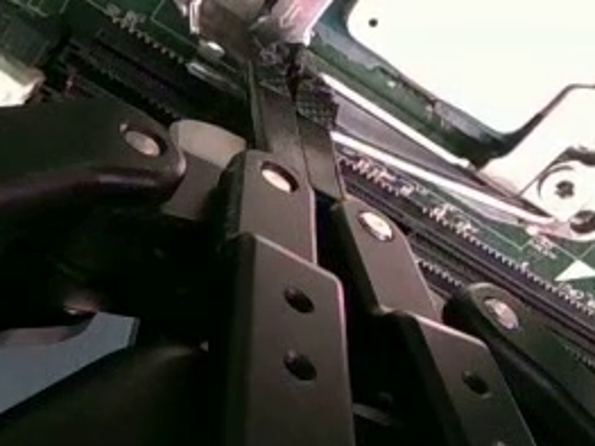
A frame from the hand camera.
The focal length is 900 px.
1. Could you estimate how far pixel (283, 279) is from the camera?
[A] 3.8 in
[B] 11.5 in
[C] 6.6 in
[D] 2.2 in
A
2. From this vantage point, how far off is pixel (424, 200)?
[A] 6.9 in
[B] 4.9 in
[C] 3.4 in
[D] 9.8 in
A
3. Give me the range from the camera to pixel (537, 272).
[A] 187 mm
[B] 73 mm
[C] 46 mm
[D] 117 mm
A
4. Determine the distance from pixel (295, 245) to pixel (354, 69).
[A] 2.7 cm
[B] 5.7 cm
B
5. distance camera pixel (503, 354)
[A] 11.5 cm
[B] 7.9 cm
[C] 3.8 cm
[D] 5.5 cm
A
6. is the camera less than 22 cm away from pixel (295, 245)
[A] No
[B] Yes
B
